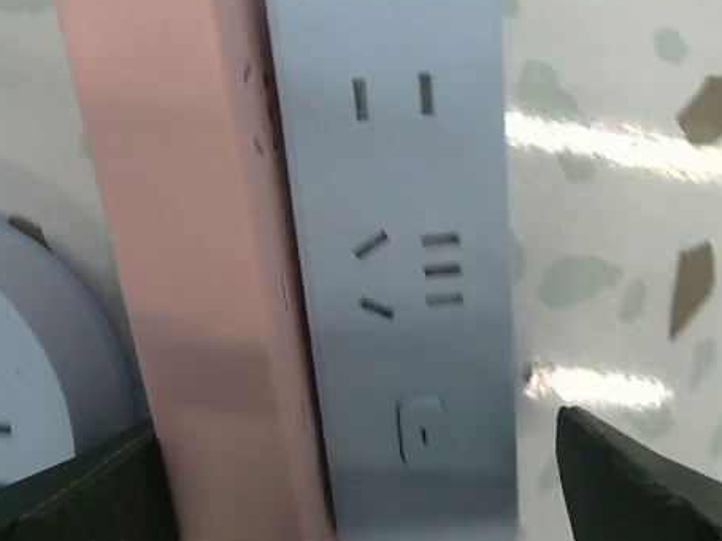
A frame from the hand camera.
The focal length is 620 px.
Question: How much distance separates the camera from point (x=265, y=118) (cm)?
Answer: 12.5 cm

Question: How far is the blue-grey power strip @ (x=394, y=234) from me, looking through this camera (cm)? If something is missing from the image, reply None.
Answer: 12.7 cm

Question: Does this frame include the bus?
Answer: No

